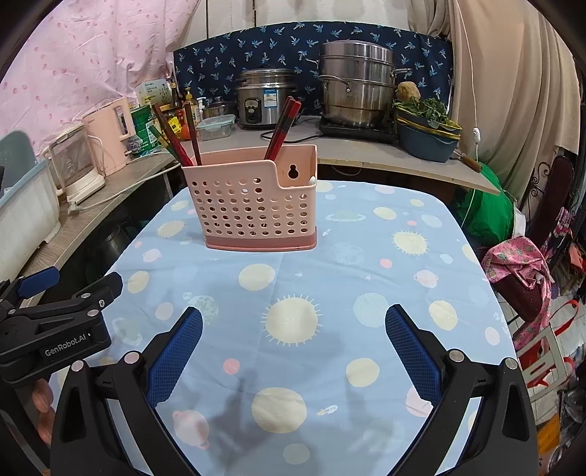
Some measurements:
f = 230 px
How much distance separates the camera from point x=323, y=140?
69.2 centimeters

I'm checking: point x=451, y=323 further than 10 centimeters from the camera? Write 1 for yes and 0 for no.
1

Estimate how far from the lens point x=373, y=81 is.
55.5 centimeters

Of point x=167, y=417 and point x=111, y=325, which one is farther from the camera?
point x=111, y=325

How far does point x=323, y=140 sit from point x=407, y=214?
41.8 centimeters

